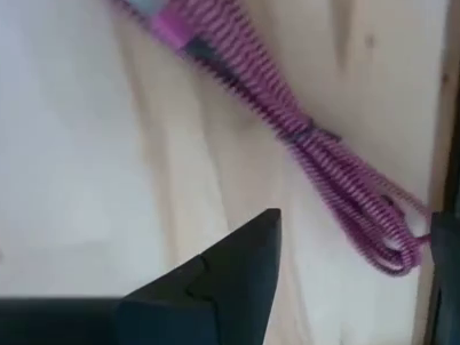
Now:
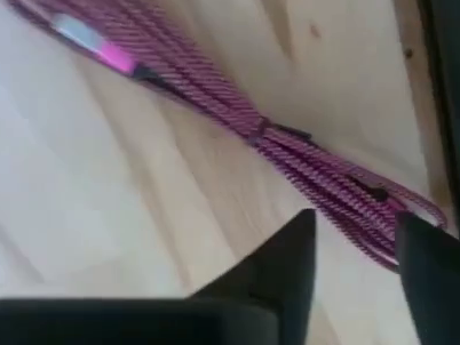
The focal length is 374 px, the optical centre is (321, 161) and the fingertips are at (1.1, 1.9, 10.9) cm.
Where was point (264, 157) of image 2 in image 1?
[294, 154]
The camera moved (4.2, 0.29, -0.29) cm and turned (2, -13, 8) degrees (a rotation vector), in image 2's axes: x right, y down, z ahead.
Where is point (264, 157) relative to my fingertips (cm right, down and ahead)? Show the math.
Same point in image 1: (294, 154)
Lens distortion: small
Corrected for the turn = (294, 154) rotated by (-2, 13, -8) degrees = (379, 165)
Shift in x = 379 - 264 = 115 px
Pixels from centre = 379 - 321 = 58 px
Depth = (focal length * move right - pixels from centre * move ahead) / shift = (374 * 4.2 - 58 * (-0.29)) / 115 = (1570.8 - (-16.82)) / 115 = 1587.62 / 115 = 13.8 cm
Right of the camera = (x - centre x) * depth / focal length = (264 - 321) * 13.8 / 374 = -2.1 cm
Down from the camera = (y - centre y) * depth / focal length = (157 - 161) * 13.8 / 374 = -0.1 cm
From the fingertips = (right, down, depth) - fingertips = (-2.1, -0.1, 13.8) - (1.1, 1.9, 10.9) = (-3.2, -2.0, 2.9) cm
Between the fingers? no
